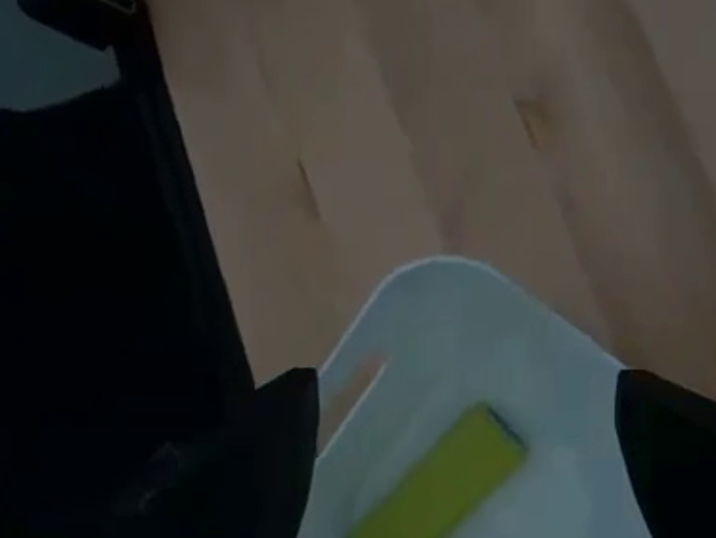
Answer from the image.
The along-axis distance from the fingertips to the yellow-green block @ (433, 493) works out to 93 mm.
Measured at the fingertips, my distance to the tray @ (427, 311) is 72 mm.
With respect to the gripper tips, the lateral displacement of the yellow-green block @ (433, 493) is 3 mm to the left.
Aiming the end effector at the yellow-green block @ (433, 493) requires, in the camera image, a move down.
